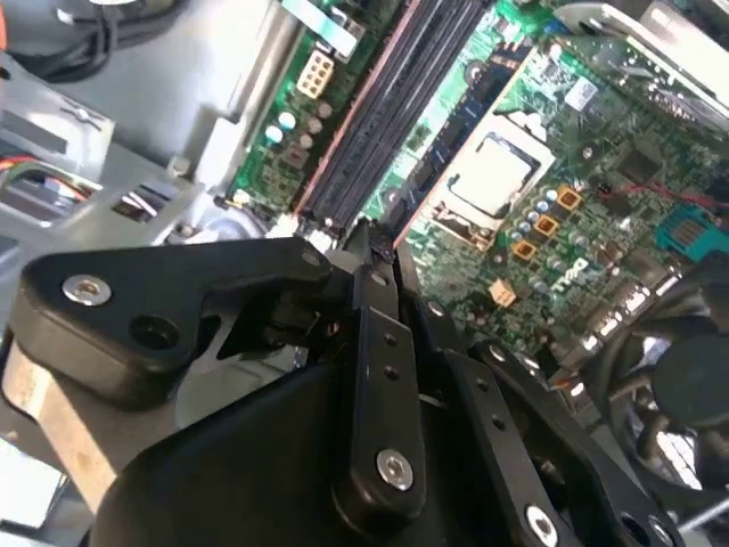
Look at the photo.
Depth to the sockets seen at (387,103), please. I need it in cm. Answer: 22 centimeters
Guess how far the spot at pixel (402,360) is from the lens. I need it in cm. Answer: 9 centimeters
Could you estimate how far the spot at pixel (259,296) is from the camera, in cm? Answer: 10 centimeters
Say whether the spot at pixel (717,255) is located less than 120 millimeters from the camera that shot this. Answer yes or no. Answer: No
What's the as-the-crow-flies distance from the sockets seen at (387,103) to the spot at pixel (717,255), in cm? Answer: 17 centimeters
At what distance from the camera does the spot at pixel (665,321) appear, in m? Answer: 0.22 meters
